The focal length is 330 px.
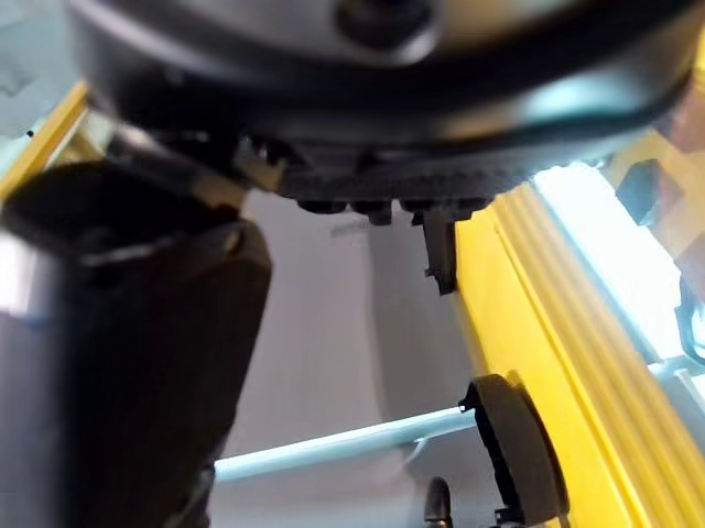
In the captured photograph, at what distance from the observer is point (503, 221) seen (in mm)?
286

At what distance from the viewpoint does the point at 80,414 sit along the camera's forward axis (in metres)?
0.054

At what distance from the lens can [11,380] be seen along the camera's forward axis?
5.1cm

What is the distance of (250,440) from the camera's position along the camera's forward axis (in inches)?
27.01

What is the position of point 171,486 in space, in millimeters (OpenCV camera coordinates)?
(-42, 48, 74)

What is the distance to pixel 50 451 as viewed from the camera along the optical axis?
0.176 ft

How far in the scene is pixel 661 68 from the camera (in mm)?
47

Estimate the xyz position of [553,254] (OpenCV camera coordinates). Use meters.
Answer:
(0.144, -0.012, 0.249)

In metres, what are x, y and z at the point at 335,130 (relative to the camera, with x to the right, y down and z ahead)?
(-0.005, -0.026, 0.063)

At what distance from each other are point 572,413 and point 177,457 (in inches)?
9.50

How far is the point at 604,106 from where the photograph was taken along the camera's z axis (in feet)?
0.173

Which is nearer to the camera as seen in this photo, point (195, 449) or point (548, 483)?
point (195, 449)

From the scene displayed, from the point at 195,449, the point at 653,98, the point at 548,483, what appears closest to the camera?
the point at 653,98

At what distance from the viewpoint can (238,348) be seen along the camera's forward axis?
3.21 inches

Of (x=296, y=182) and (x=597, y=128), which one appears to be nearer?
(x=597, y=128)

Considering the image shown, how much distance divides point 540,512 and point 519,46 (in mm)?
338

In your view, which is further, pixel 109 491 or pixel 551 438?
pixel 551 438

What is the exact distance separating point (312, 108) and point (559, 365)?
0.789 feet

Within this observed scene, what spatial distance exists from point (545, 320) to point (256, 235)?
0.740 ft

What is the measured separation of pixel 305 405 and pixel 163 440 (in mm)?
697

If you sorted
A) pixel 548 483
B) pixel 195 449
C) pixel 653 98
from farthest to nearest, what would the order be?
1. pixel 548 483
2. pixel 195 449
3. pixel 653 98

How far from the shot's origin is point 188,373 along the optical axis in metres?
0.069

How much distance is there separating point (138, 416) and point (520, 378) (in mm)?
347
